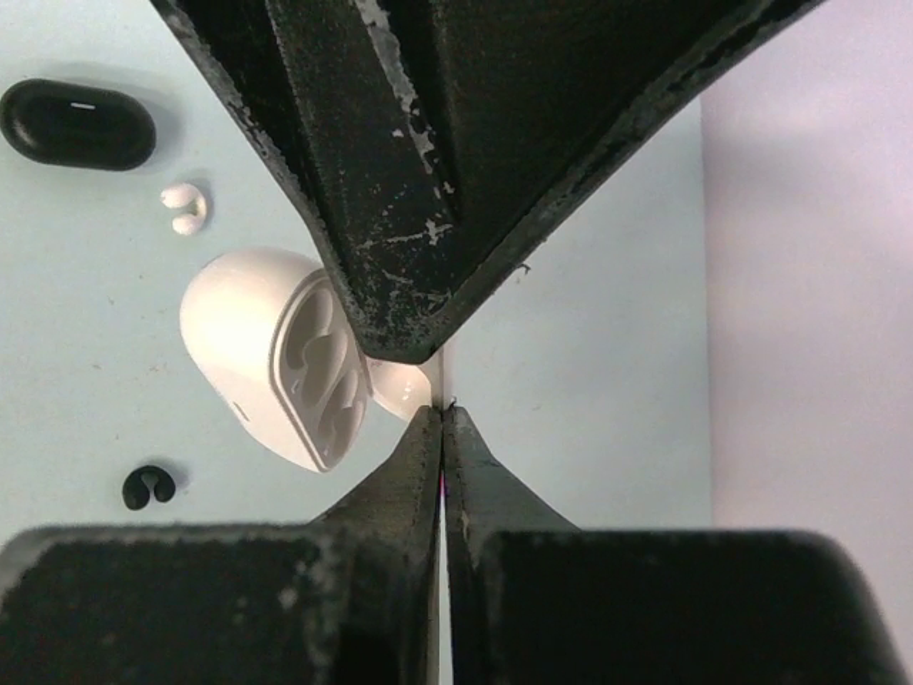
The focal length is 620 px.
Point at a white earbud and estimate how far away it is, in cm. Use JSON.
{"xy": [180, 196], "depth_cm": 33.9}
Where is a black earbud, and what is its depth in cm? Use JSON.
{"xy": [147, 478], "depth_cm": 34.0}
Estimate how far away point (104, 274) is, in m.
0.324
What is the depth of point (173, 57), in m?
0.334
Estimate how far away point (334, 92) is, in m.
0.081
